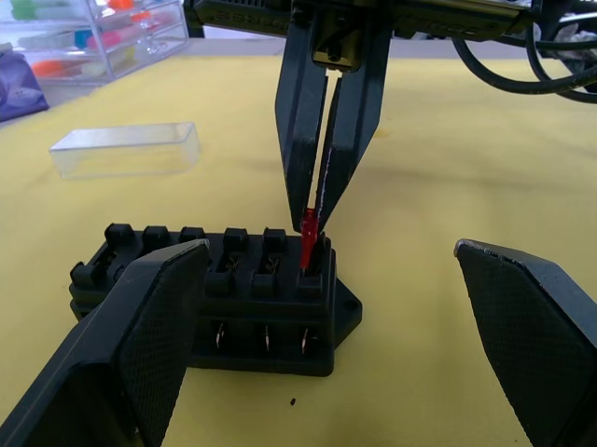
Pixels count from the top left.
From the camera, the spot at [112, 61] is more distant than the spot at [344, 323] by 37.8 cm.
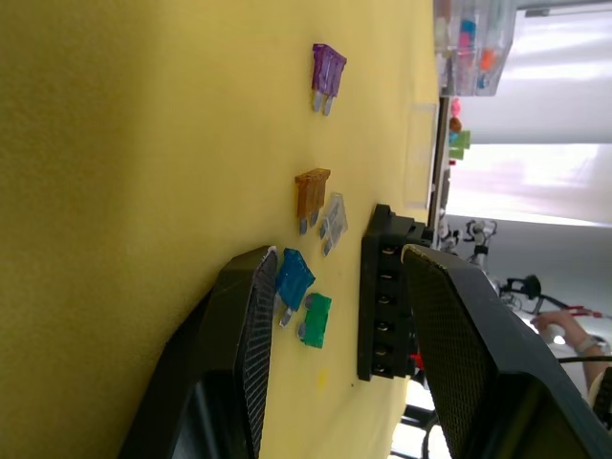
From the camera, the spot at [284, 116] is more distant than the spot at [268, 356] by 2.1 cm.
